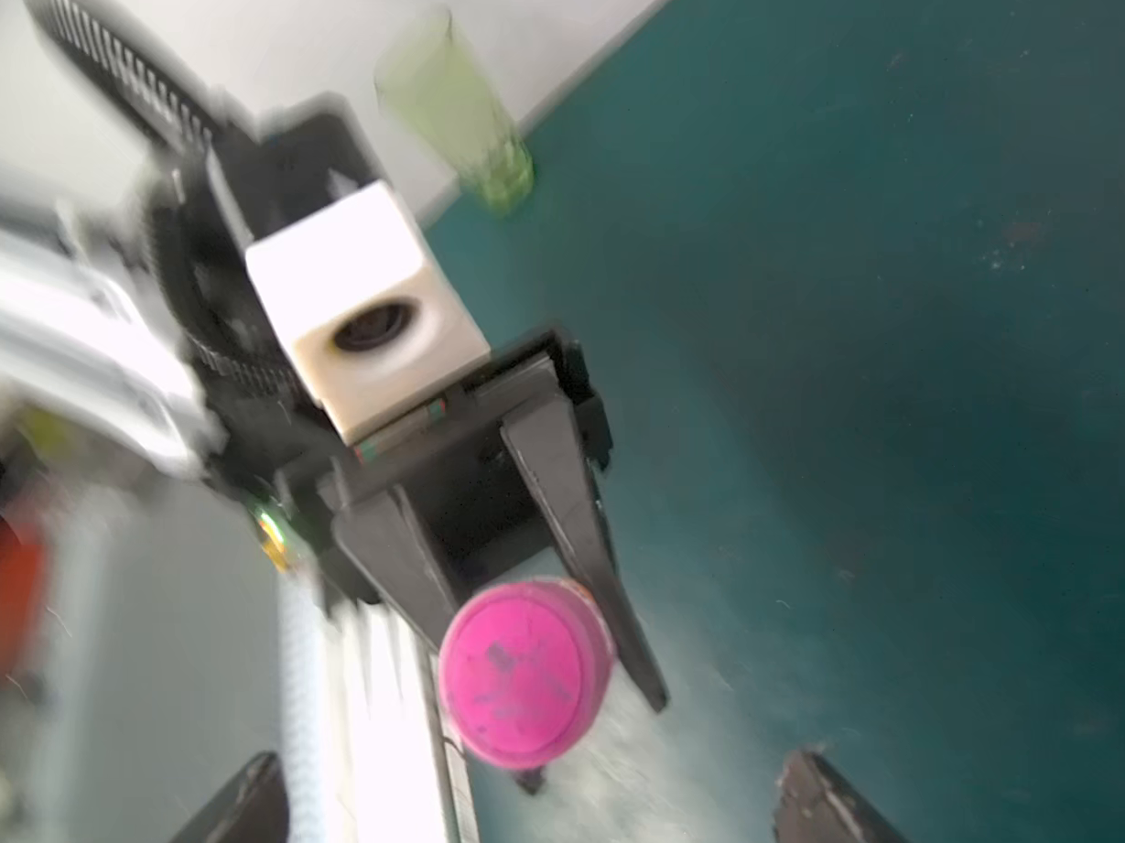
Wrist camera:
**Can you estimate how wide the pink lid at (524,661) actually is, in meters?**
around 0.035 m

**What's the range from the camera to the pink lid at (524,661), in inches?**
around 5.0 in

